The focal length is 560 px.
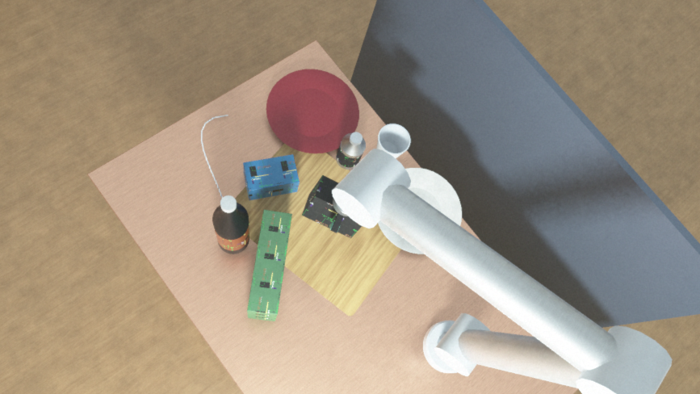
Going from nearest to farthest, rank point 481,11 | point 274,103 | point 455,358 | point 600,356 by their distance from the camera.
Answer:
point 600,356, point 455,358, point 481,11, point 274,103

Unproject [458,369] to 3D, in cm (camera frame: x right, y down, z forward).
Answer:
(24.1, 38.5, 124.4)

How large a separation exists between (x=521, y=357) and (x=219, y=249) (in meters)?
0.73

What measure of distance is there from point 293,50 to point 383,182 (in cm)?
155.2

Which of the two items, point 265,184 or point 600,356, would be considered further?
point 265,184

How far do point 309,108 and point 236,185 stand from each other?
288mm

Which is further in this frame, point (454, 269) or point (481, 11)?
point (481, 11)

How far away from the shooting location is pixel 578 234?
151.7 cm

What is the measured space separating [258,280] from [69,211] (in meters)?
1.13

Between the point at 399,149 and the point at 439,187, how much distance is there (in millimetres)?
148

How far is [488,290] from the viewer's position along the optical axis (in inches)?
33.84

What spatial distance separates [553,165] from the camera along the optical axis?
1.43 meters

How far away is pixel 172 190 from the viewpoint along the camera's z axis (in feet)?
4.52

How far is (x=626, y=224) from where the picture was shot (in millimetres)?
1344

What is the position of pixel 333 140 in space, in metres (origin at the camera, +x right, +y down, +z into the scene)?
(-0.045, -0.148, 1.474)

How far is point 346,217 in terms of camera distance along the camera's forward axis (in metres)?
1.14

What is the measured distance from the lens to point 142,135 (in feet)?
6.92

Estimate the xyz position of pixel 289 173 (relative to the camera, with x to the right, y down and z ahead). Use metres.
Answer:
(-0.147, -0.058, 1.355)

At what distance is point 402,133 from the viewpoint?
1.46 m

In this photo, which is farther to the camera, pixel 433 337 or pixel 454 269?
pixel 433 337

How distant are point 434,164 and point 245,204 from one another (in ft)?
2.60

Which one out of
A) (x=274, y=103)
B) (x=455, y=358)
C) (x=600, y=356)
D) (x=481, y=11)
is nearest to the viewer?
(x=600, y=356)

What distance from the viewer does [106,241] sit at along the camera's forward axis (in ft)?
6.47
